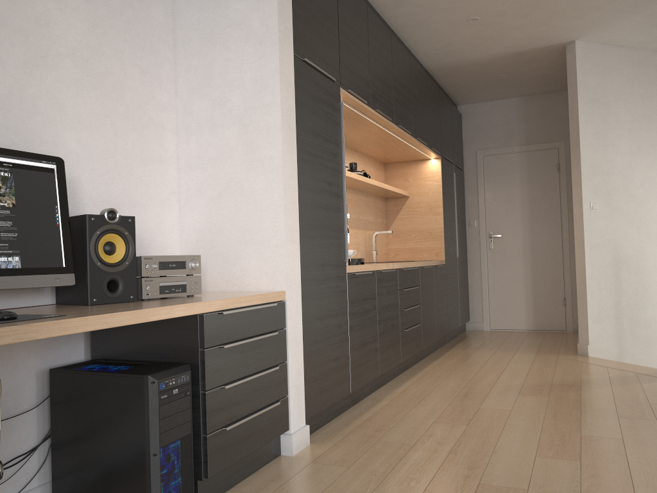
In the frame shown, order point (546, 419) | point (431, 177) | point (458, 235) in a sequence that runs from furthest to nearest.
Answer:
point (458, 235)
point (431, 177)
point (546, 419)

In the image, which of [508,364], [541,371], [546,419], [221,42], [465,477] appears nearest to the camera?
[465,477]

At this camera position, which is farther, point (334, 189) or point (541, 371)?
point (541, 371)

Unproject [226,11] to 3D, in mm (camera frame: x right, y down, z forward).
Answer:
(-498, -1144, 2767)

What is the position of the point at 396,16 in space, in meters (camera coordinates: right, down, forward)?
(0.51, -1.73, 4.28)

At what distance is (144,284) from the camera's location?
2.20 m

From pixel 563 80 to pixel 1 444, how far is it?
5943mm

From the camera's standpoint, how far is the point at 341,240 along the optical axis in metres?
3.25

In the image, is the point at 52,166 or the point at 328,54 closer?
the point at 52,166

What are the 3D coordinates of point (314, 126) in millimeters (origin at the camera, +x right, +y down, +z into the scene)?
(-75, -626, 2975)

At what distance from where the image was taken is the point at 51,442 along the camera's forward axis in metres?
2.13

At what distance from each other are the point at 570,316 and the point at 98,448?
5.60m

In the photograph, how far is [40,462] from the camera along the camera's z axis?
209 cm

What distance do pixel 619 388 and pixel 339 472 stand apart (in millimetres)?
2224

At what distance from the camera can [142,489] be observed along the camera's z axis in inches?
73.2

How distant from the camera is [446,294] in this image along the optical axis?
5.67 metres

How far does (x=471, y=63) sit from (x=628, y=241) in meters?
2.16

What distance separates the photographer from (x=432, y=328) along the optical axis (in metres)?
5.09

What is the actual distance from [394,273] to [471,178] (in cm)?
308

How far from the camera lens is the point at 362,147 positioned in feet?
16.5

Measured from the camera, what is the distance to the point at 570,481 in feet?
7.20

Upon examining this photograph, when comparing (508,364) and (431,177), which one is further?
(431,177)

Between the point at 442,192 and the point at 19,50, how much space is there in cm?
428
